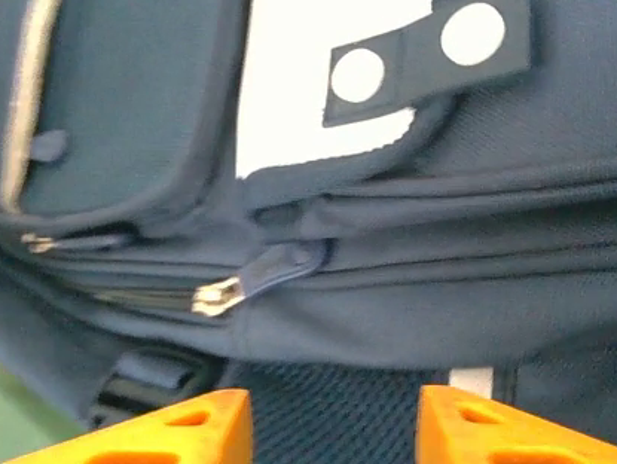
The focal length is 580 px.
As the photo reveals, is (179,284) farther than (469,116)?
Yes

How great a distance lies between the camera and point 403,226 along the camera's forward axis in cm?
13.2

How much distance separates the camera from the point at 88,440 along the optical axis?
0.248ft

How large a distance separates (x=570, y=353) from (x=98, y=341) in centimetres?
14.6

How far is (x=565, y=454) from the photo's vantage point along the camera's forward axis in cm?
7.0

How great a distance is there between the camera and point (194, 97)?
169mm

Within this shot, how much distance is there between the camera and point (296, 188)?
142mm

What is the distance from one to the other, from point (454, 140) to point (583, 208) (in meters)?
0.03

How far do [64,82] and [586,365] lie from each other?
199mm

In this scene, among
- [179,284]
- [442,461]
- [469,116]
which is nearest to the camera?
[442,461]

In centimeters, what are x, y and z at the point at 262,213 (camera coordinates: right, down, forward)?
(-1.2, -0.5, 15.6)

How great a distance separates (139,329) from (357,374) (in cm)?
7.3

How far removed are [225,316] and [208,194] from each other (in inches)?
1.37

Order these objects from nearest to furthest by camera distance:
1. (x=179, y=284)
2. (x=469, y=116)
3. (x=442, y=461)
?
(x=442, y=461), (x=469, y=116), (x=179, y=284)

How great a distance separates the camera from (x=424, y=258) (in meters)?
0.13

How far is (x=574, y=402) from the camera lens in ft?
0.41

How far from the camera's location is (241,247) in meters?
0.16

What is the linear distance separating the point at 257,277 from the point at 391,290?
3.8 cm

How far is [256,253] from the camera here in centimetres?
15.9

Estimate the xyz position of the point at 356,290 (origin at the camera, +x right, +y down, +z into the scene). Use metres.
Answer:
(0.012, 0.014, 0.144)

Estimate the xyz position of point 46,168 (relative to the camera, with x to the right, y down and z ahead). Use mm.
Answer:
(-94, -23, 213)

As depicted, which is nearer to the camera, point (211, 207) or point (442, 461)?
point (442, 461)
